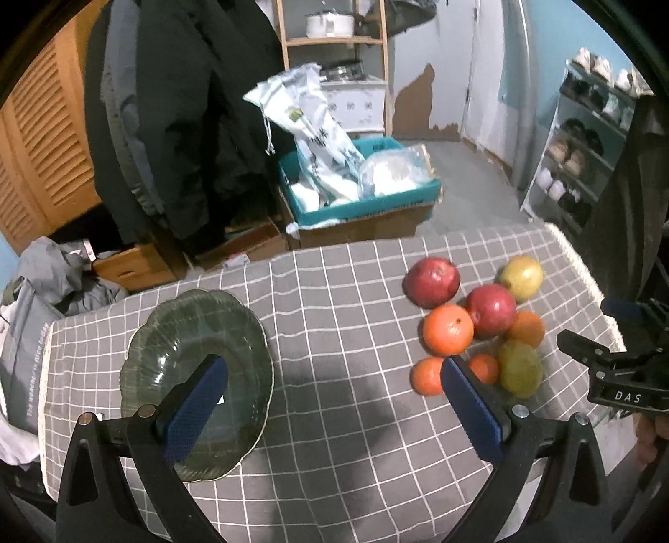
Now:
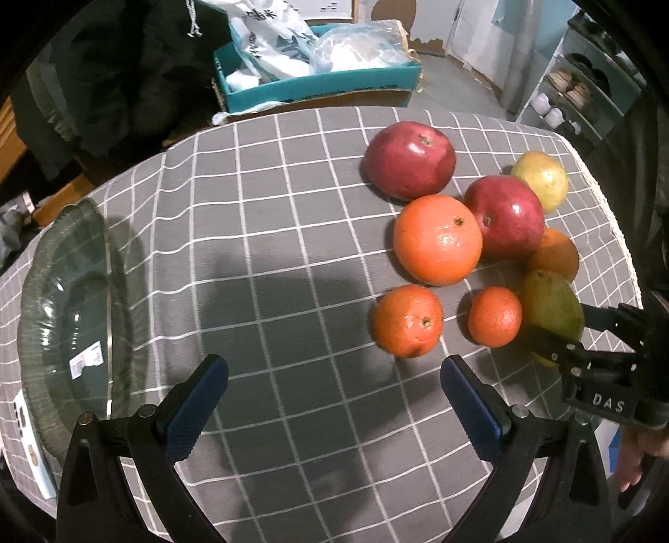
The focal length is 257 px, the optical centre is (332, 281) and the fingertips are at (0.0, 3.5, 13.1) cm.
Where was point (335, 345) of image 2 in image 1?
[391, 391]
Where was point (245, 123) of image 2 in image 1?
[328, 250]
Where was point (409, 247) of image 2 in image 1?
[431, 336]
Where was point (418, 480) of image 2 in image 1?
[441, 470]
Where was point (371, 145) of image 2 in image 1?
[409, 273]
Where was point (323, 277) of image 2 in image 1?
[384, 353]
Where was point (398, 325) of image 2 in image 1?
[426, 377]
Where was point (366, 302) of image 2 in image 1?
[408, 367]
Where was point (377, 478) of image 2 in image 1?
[415, 468]
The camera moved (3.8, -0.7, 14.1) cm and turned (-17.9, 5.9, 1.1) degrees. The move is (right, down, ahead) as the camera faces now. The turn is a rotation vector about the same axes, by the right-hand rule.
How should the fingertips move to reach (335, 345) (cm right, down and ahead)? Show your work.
In image 1: (391, 391)
Lens distortion: too large to triangulate
Estimated depth ≈ 16.7 cm
Right of the camera = (x − centre x) × depth ÷ focal length = (335 − 332) × 16.7 ÷ 257 = 0.2 cm
Down from the camera = (y − centre y) × depth ÷ focal length = (345 − 281) × 16.7 ÷ 257 = 4.2 cm
From the fingertips = (right, down, depth) − fingertips = (0.2, 4.2, 16.7) − (0.0, 3.5, 13.1) = (0.2, 0.7, 3.6) cm
Between the fingers? no
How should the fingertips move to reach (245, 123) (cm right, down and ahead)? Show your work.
In image 1: (328, 250)
Lens distortion: too large to triangulate
Estimated depth ≈ 20.6 cm
Right of the camera ≈ -8.5 cm
Down from the camera ≈ -15.5 cm
From the fingertips = (right, down, depth) − fingertips = (-8.5, -15.5, 20.6) − (0.0, 3.5, 13.1) = (-8.5, -19.0, 7.5) cm
Between the fingers? no
